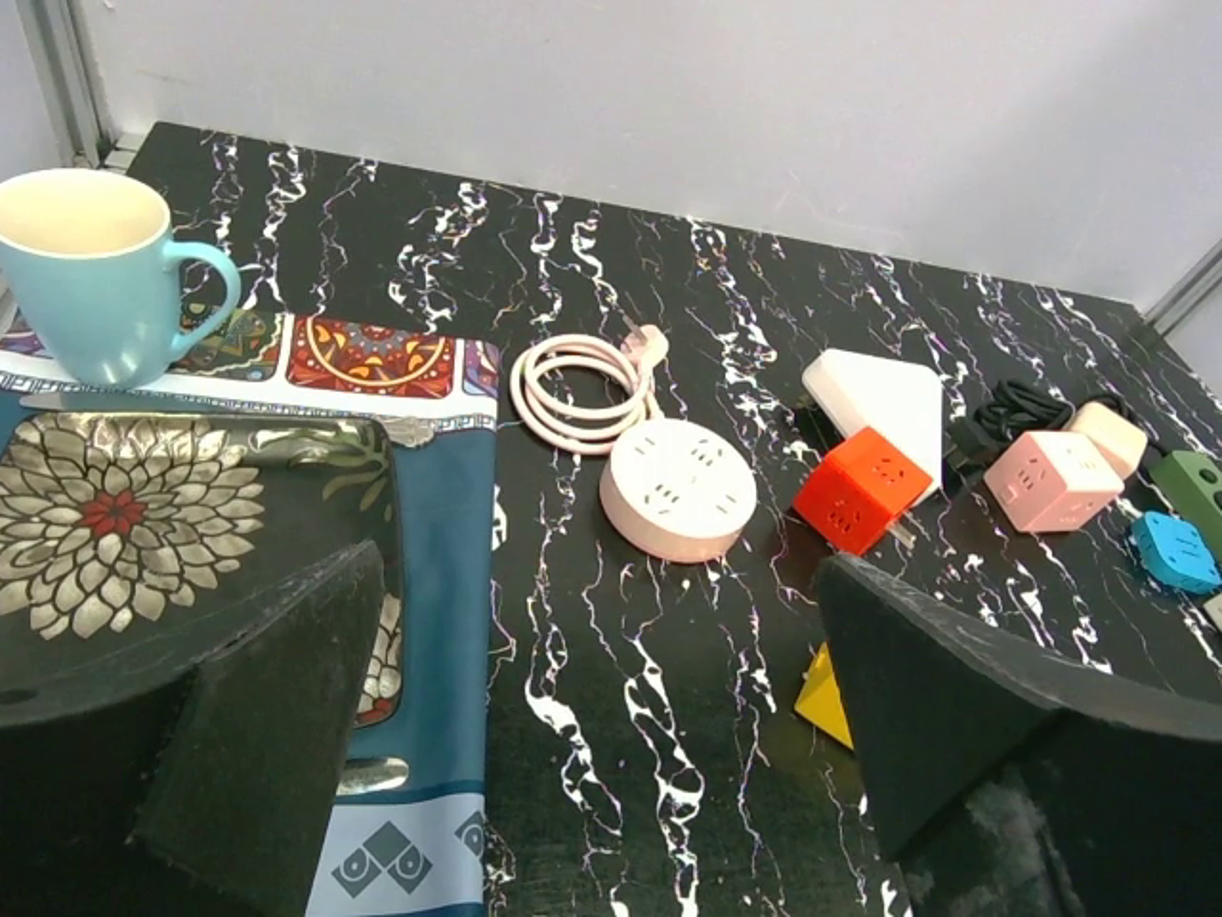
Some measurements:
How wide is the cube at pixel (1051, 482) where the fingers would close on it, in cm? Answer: 8.4 centimetres.
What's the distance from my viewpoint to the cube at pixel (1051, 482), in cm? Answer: 55.4 centimetres.
